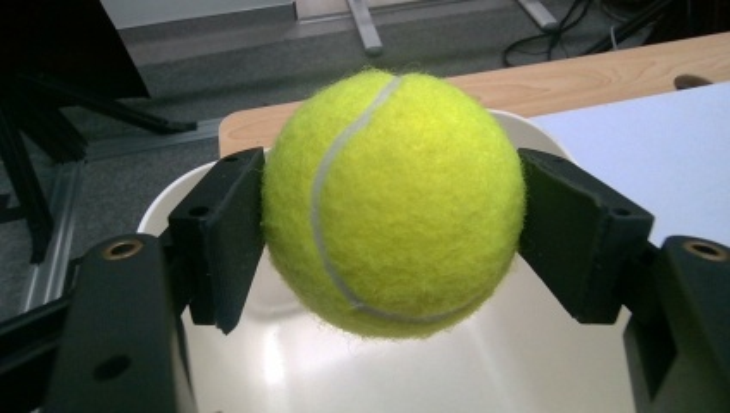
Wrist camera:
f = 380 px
Q1. In this picture, how far from the camera is the tennis ball? Answer in a sentence.
A1. Looking through the camera, the tennis ball is about 83 millimeters away.

Q2. Tell me how wide the tennis ball is. Answer in a sentence.
A2. The tennis ball is approximately 69 millimeters in width.

